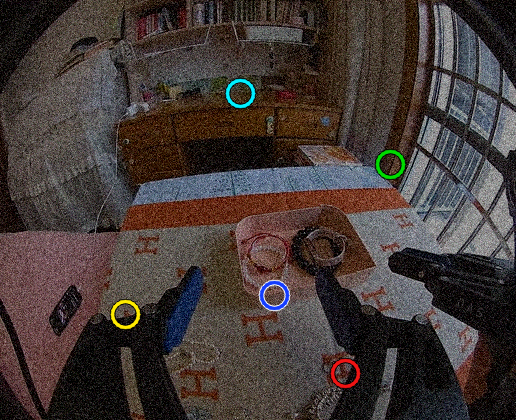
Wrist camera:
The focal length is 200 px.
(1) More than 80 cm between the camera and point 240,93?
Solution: Yes
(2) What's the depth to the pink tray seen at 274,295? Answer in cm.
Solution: About 21.5 cm
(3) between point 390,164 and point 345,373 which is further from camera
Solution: Point 390,164
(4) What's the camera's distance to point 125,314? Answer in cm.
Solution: About 22.0 cm
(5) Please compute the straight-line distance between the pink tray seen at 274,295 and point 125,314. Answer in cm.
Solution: About 21.7 cm
